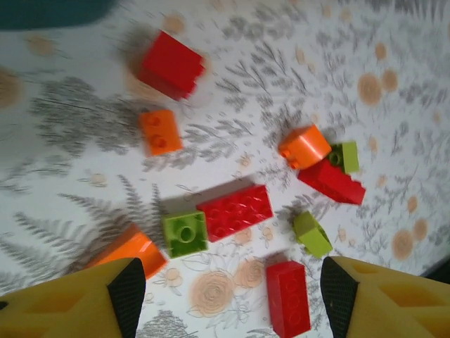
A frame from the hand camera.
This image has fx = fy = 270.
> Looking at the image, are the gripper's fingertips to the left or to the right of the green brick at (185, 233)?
Right
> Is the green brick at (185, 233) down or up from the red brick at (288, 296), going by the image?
Up
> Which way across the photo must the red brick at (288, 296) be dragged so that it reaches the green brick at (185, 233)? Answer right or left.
Left
